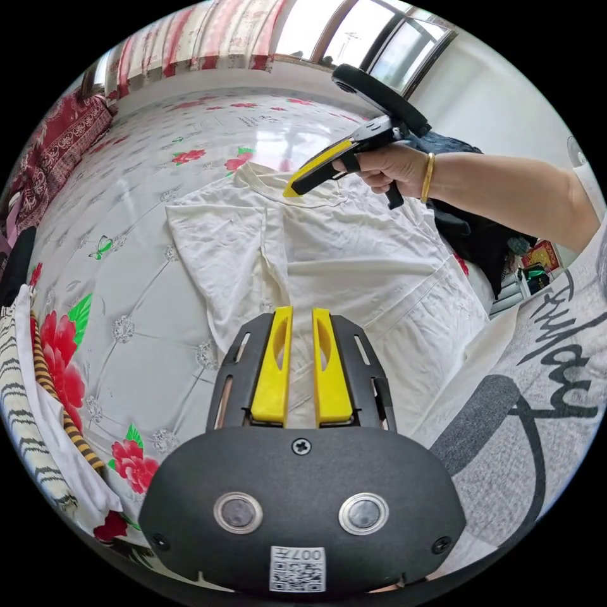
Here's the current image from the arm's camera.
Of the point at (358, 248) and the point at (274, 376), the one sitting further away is the point at (358, 248).
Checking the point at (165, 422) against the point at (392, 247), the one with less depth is the point at (165, 422).
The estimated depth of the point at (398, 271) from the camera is 0.259 metres.
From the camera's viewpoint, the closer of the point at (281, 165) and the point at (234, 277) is the point at (234, 277).
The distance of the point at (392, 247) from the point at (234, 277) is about 0.256 metres.
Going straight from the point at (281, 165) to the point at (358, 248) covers 0.236 metres.
